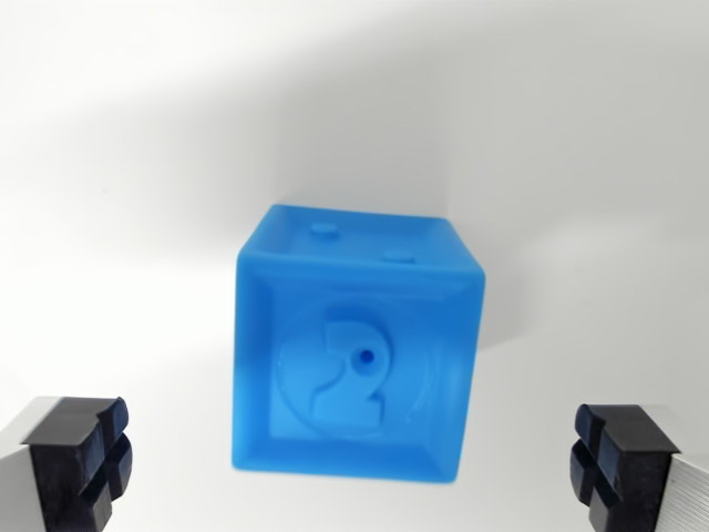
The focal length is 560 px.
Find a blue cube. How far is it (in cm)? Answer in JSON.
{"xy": [360, 305], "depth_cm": 12.4}
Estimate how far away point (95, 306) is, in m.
0.18
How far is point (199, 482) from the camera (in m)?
0.20
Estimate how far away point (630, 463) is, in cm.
8.9
